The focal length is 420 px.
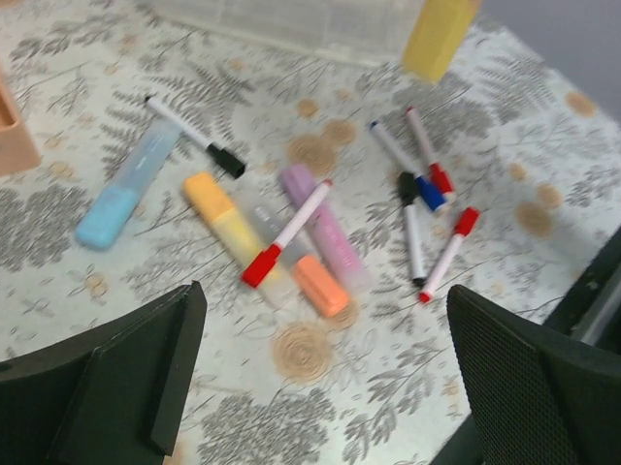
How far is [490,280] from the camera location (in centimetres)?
34.4

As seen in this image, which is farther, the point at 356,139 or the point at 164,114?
the point at 356,139

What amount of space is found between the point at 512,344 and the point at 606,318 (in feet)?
1.09

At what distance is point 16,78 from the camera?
1.127 ft

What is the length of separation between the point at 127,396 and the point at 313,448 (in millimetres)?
196

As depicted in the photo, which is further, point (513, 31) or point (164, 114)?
point (513, 31)

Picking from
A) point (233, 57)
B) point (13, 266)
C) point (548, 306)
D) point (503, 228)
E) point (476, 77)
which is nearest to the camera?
point (13, 266)

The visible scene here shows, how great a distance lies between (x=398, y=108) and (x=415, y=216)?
0.442 ft

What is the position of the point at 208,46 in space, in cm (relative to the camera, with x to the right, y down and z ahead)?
(-9.8, -18.0, 40.7)

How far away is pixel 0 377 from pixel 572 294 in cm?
41.0

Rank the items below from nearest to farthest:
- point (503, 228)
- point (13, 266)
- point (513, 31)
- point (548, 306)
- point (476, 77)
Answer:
point (13, 266)
point (548, 306)
point (503, 228)
point (476, 77)
point (513, 31)

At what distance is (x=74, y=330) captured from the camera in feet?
0.86

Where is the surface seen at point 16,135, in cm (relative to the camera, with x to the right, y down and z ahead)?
(-19.2, -6.4, 28.0)

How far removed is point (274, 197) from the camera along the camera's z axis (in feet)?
1.11

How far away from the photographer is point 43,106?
1.103 feet

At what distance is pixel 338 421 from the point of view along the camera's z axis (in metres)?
0.27

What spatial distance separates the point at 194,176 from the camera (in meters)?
0.31

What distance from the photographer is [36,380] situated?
66 mm

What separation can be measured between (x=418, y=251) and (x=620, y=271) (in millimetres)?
215

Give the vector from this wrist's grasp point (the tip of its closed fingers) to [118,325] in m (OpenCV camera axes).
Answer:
(-0.052, 0.002, -0.046)

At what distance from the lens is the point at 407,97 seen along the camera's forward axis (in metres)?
0.43

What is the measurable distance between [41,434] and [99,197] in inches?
9.96

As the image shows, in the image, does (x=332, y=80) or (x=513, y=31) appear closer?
(x=332, y=80)

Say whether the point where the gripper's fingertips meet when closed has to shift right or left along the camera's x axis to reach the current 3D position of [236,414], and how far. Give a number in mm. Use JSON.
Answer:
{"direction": "left", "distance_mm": 51}

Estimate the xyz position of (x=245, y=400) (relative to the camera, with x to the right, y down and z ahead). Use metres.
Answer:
(-0.040, 0.106, 0.263)

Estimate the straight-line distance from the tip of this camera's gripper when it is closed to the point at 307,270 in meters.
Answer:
0.15

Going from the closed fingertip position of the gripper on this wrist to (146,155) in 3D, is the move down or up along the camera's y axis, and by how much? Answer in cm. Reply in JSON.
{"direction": "up", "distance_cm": 7.8}
